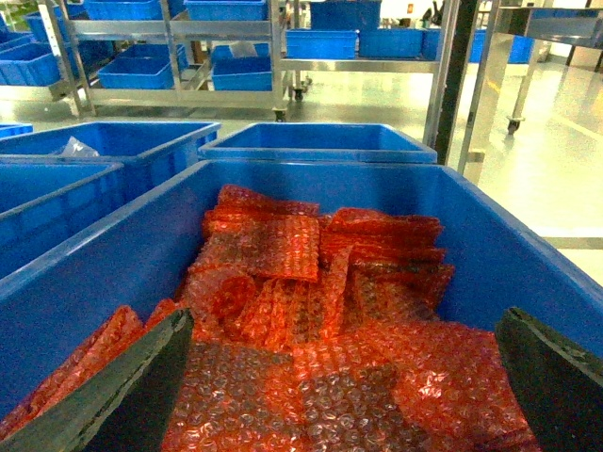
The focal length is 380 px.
- Say whether the red bubble-wrap packets at (301, 310) is left of the gripper. Write 1 for yes and 0 for no.
- 1
- For this image, determine the depth of the red bubble-wrap packets at (301, 310). Reply in plain English.
- 13.6 inches.
